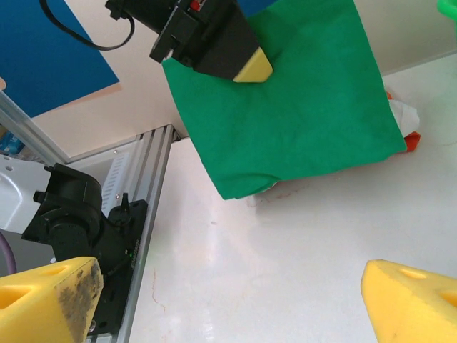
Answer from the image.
L/R of the green cloth at pixel (319, 118) w.r.t. gripper: right
end effector approach distance the green cloth at pixel (319, 118): 17.9 centimeters
